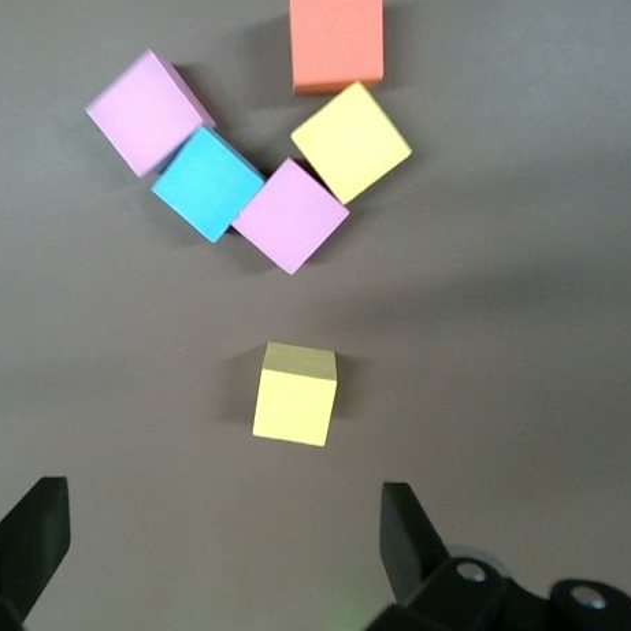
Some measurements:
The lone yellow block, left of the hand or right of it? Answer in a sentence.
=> For alignment with the lone yellow block, the direction of travel is right.
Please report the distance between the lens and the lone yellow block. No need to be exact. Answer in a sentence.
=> The camera's distance to the lone yellow block comes out to 42 centimeters.
